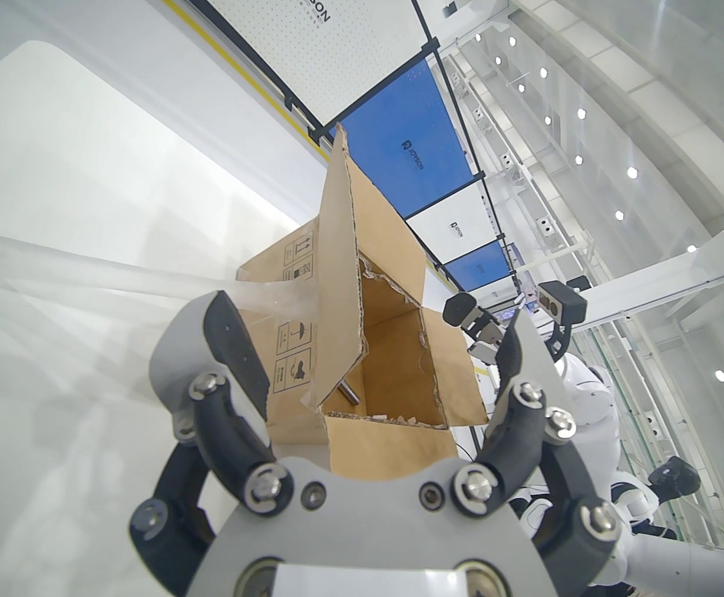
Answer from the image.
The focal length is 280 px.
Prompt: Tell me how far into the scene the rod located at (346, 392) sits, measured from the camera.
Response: Maybe 51.4 cm.

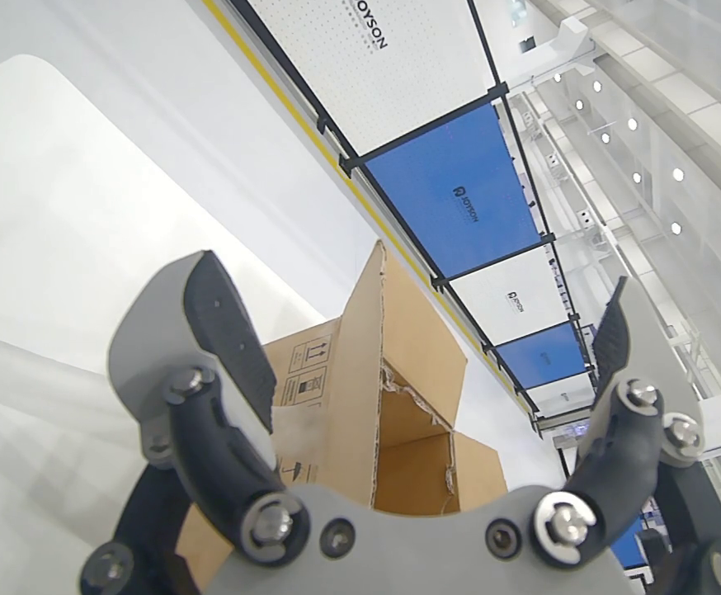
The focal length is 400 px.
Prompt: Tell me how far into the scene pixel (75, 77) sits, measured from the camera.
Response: Maybe 113.6 cm.

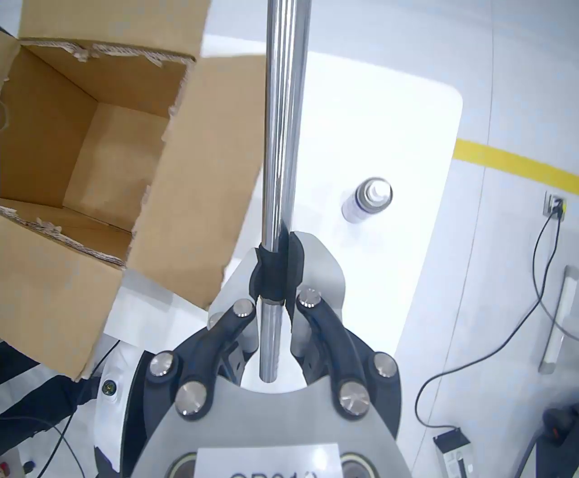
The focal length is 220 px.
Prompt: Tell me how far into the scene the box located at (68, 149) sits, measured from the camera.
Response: Maybe 38.5 cm.

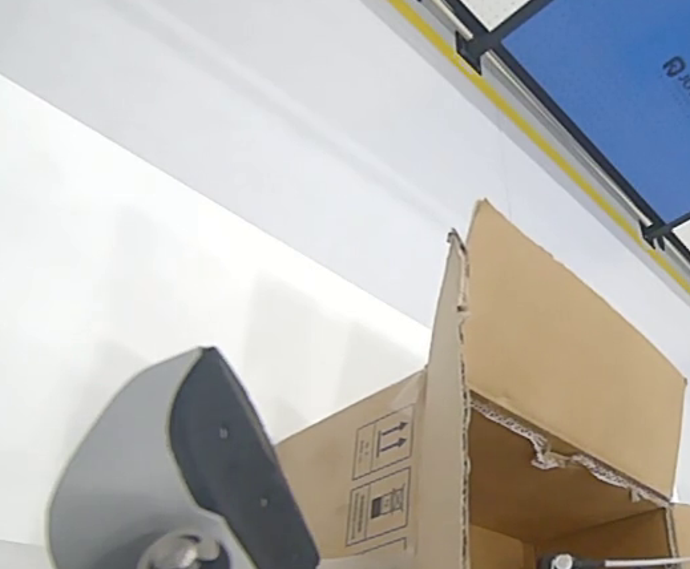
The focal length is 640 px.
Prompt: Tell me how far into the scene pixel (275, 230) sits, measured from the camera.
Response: Maybe 147.0 cm.

